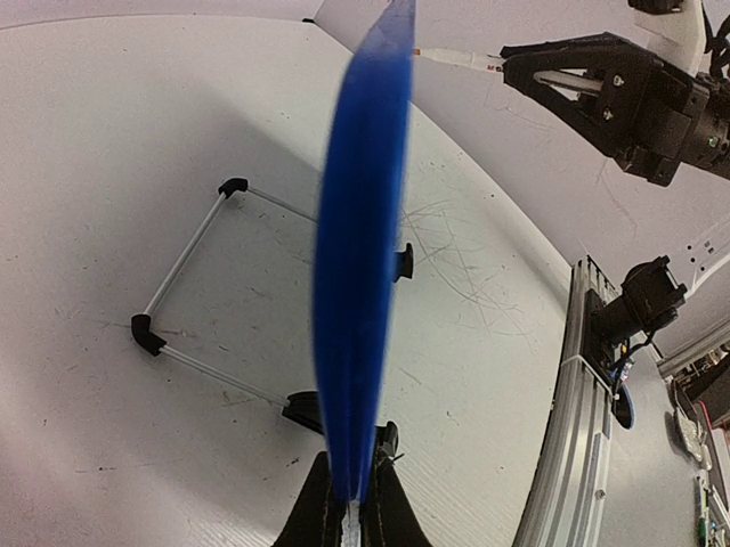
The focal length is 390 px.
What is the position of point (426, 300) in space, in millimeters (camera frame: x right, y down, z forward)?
(65, 31, 353)

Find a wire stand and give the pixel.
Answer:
[189, 251]

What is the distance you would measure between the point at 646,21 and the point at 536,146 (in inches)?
20.15

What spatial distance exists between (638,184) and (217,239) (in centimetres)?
66.6

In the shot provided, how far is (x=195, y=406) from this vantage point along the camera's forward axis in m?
0.192

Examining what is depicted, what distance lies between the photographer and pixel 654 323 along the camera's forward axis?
40.2 centimetres

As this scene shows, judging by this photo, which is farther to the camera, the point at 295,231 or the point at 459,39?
the point at 459,39

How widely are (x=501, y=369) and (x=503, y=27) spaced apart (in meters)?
0.597

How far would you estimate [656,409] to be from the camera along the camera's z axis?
20.44 inches

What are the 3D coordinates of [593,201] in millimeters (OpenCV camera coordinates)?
(429, -117, 602)

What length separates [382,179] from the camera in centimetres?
5.5

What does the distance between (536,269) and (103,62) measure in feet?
2.035

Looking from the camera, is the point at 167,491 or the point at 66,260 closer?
the point at 167,491

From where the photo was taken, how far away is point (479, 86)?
631 millimetres

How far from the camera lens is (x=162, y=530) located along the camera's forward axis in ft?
0.468

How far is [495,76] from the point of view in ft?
1.986

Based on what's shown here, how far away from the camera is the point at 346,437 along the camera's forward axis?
0.207ft

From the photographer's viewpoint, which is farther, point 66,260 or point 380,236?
point 66,260
